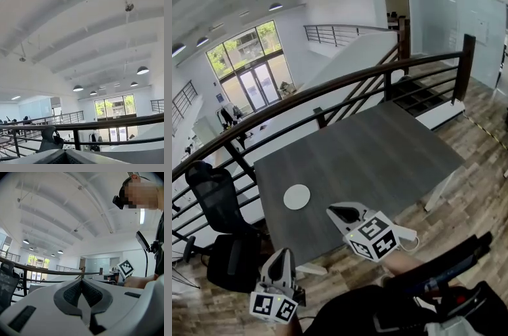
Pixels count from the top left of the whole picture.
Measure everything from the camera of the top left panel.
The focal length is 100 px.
Q: Need the farther of point 5,108 and point 129,156 from the camera.
A: point 5,108
Q: Is point 36,15 more in the foreground than point 47,58? (Y/N)
A: Y
Q: In this picture, how far from the camera is point 84,104 (m)? Number only.
A: 7.17
Q: Can you tell how far point 127,98 is from the camera (m)? Number only.
A: 6.89
